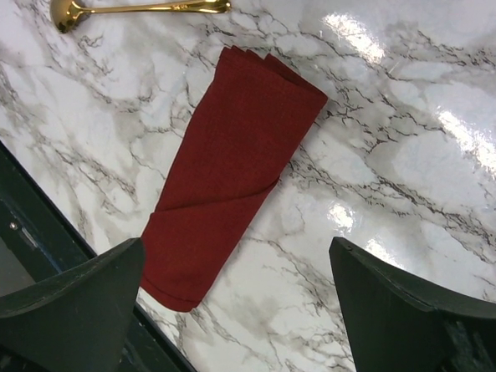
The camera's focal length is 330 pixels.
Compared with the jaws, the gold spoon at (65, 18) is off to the left.
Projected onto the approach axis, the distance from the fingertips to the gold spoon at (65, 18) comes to 26.4 cm.
